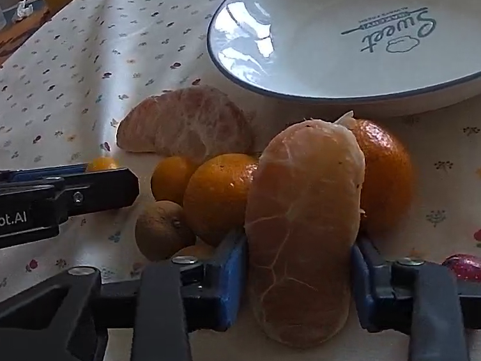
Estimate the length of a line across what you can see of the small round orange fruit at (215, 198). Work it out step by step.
Actual size ≈ 3.5 cm
Edge pixels: (205, 242), (226, 154)
Apparent size = √((226 - 205)² + (242 - 154)²) = 90 px
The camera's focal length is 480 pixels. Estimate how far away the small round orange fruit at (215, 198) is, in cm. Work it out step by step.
Depth = focal length · actual size / apparent size = 480 · 3.5 / 90 = 18.7 cm
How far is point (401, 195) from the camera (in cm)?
16.2
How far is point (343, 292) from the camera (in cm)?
12.5
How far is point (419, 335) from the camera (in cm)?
6.8
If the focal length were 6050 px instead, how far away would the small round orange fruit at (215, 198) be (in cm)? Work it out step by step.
Depth = focal length · actual size / apparent size = 6050 · 3.5 / 90 = 235.3 cm
